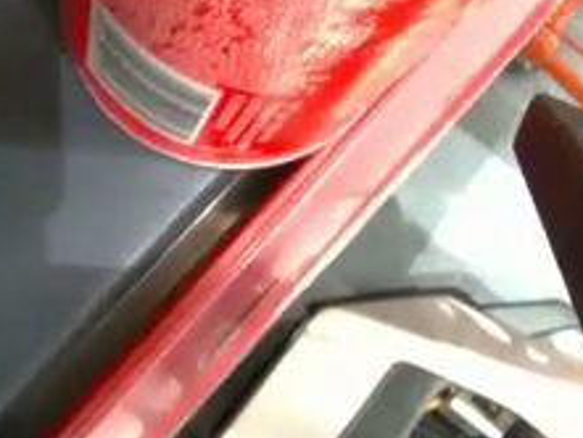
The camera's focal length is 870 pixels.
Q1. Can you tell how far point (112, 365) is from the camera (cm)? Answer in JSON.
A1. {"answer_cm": 16.2}

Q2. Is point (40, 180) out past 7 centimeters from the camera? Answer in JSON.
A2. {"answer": true}

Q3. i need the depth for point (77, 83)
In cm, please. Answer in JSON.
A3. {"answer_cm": 16.7}

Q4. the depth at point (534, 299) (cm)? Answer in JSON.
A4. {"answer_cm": 108.9}

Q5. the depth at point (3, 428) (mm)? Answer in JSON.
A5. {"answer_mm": 153}

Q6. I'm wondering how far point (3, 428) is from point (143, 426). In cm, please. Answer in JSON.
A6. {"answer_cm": 3.2}

